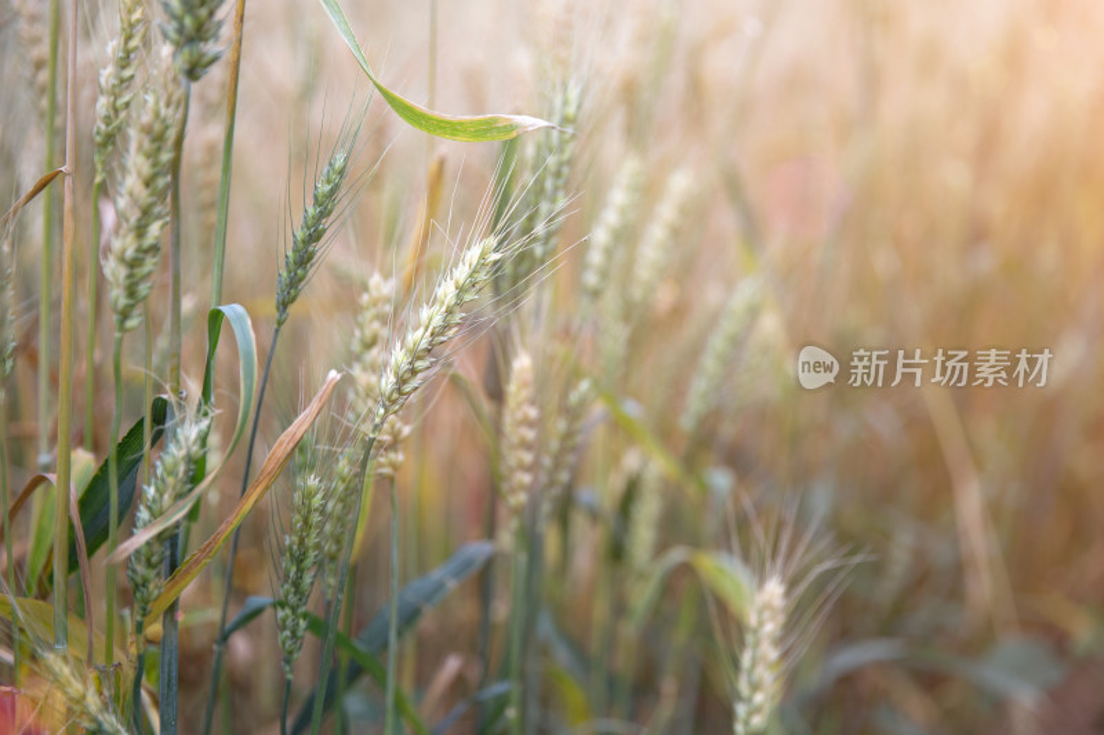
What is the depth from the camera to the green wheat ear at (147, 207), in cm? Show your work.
Opposite edges: (170, 53), (117, 331)
Real size across the line of sight ≈ 16.5 cm
Size in the image = √((170 − 117)² + (331 − 53)²) = 283 px
Focal length ≈ 850 px
Depth = focal length × real size / size in the image = 850 × 16.5 / 283 = 49.6 cm
